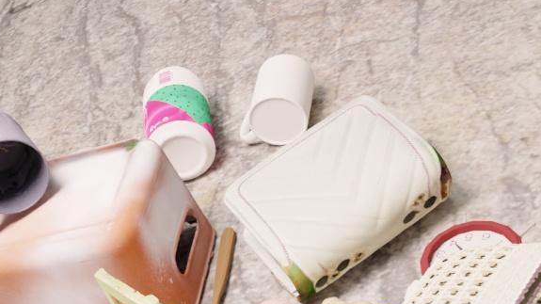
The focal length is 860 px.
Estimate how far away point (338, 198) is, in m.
0.844
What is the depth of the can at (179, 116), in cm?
113.6
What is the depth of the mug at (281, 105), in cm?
109.5
